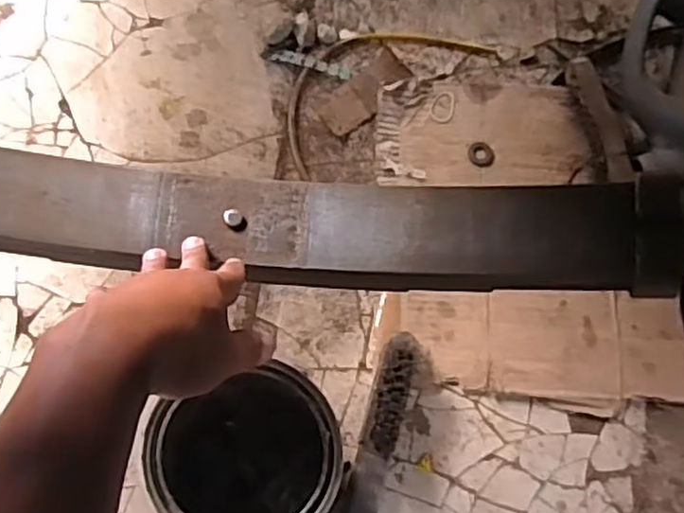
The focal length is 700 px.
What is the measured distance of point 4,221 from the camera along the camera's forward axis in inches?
17.27

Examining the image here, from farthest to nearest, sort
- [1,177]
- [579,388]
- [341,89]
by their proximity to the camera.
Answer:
1. [341,89]
2. [579,388]
3. [1,177]

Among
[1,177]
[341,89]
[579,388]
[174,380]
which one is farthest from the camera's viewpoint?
[341,89]

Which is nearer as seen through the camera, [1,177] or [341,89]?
[1,177]

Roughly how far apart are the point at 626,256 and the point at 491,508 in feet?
1.048

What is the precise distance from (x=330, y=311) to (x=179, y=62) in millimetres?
331

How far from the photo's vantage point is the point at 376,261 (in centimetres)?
46.9

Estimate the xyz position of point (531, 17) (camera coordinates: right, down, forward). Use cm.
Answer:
(20.4, -26.2, 84.1)

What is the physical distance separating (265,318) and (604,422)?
1.145 feet

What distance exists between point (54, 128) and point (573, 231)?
565mm

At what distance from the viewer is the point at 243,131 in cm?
77.5

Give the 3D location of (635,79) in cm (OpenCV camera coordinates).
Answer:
(29.7, -17.8, 78.7)

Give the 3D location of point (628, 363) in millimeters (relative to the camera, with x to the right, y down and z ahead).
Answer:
(279, 110, 730)

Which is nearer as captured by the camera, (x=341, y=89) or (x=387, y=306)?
(x=387, y=306)

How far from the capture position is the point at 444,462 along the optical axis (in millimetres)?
677

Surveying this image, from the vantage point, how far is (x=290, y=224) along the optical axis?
1.559ft

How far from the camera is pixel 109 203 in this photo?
0.457 metres

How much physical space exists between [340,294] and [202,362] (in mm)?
391

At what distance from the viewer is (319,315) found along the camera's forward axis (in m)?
0.718

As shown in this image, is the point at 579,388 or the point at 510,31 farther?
the point at 510,31

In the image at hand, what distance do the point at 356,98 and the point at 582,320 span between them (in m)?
0.332

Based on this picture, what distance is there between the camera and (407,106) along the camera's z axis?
0.786 m

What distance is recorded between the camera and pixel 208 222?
1.531 ft
